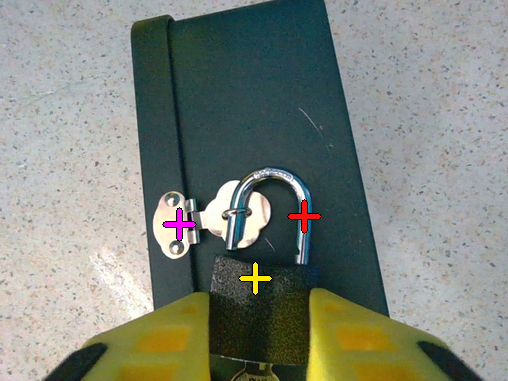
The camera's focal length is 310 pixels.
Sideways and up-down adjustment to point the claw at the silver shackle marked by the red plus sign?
Slide 1.5 centimeters to the right and 1.9 centimeters up.

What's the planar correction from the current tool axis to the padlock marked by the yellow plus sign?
0.1 centimeters to the left and 1.0 centimeters up, then it's aligned.

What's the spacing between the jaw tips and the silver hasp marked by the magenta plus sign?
Around 4.2 centimeters, I'd say.

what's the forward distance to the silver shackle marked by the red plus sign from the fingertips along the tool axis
Looks like 2.3 centimeters.

